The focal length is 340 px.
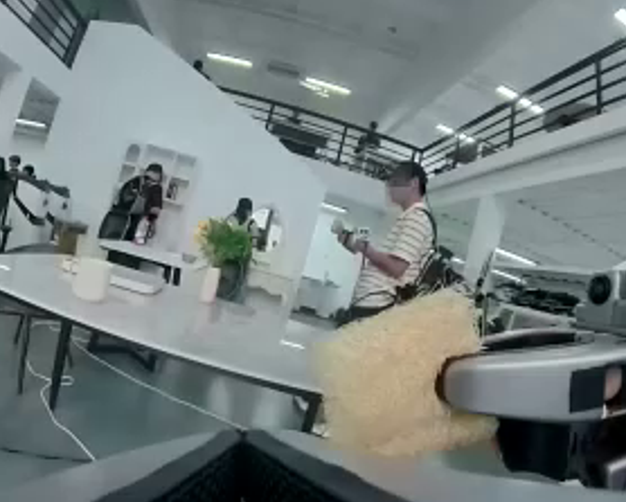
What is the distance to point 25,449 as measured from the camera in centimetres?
84.9

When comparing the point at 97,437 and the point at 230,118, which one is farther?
the point at 230,118

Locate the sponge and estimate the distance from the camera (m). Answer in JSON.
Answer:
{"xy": [395, 379], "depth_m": 0.157}

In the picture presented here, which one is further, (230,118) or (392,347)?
(230,118)

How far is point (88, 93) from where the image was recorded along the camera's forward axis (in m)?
3.543

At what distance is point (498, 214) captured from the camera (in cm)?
389.4

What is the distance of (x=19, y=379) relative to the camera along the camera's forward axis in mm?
1147

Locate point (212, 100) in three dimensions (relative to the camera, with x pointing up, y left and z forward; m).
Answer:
(1.898, 1.183, 3.917)

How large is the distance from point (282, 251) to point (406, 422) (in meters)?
4.006

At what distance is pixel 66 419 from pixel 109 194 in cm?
313.0

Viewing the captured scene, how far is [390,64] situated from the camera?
5695 mm

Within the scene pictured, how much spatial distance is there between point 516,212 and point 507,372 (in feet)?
15.099

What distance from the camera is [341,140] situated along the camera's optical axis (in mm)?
5517

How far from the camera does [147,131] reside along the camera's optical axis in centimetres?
369.1

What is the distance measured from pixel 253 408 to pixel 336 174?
13.563ft

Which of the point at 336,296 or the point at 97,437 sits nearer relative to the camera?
the point at 97,437

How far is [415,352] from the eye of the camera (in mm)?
160

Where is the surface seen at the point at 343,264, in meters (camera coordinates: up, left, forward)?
(-0.185, -0.422, 4.759)
